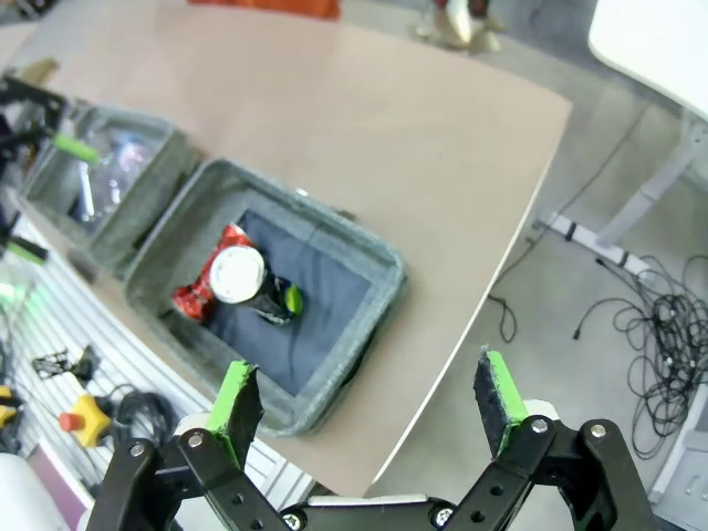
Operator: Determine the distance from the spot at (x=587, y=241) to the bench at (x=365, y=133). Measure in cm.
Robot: 114.4 cm
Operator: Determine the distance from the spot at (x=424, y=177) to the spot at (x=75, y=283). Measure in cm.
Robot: 76.5 cm
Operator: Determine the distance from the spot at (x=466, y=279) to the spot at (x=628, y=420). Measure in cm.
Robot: 116.3 cm
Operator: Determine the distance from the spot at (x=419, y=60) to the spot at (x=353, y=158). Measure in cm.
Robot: 20.3 cm
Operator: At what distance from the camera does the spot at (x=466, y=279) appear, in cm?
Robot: 45.1 cm
